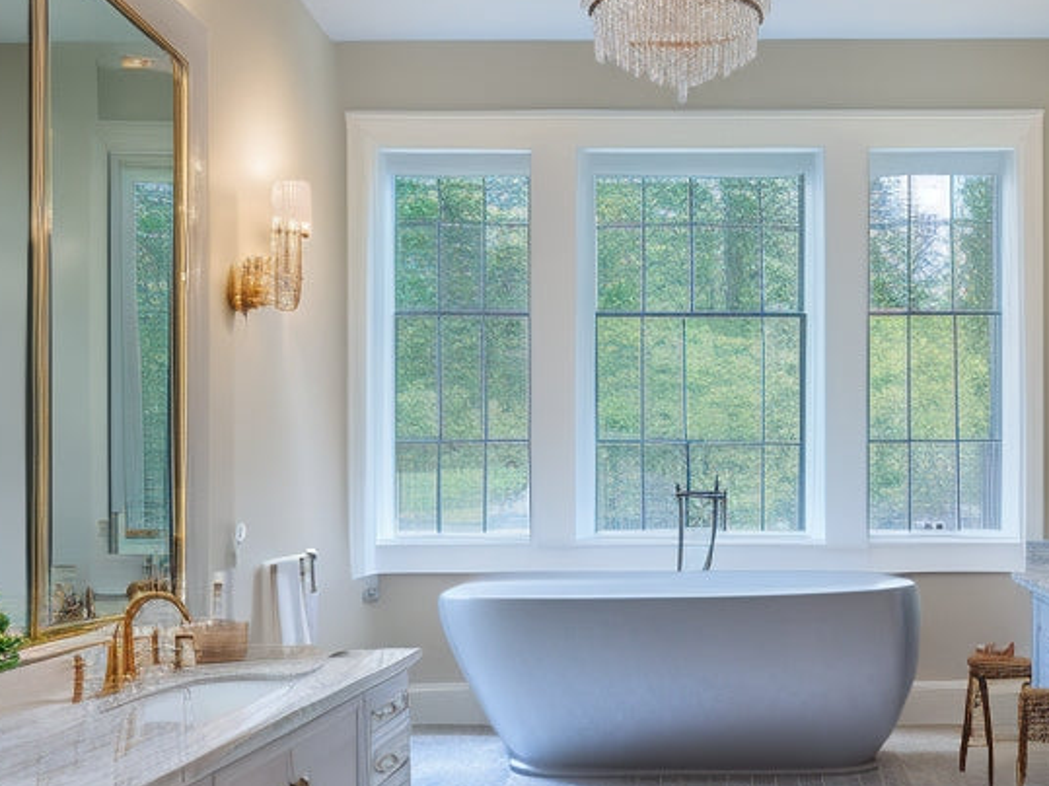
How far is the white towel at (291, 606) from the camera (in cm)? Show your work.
Edge pixels: (283, 557), (297, 647)
Real size ~ 31.1 cm
Size in the image = sqrt((297 - 283)**2 + (647 - 557)**2) = 91 px
Focal length ~ 1150 px
Depth = focal length * real size / size in the image = 1150 * 31.1 / 91 = 393.0 cm
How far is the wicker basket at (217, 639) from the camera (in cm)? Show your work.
Edge pixels: (192, 642), (248, 642)
Real size ~ 13.1 cm
Size in the image = 248 - 192 = 56 px
Depth = focal length * real size / size in the image = 1150 * 13.1 / 56 = 269.0 cm
